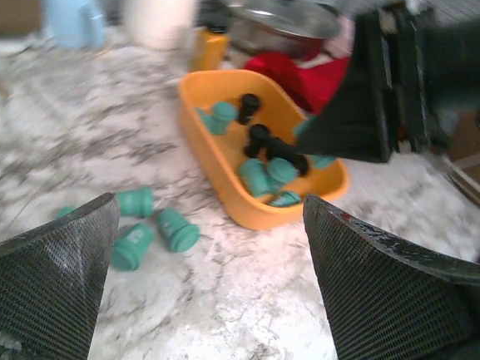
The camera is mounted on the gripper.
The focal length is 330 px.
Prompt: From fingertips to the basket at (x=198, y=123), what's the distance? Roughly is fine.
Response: 0.25 metres.

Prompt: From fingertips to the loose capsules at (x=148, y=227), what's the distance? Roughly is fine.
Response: 0.20 metres.

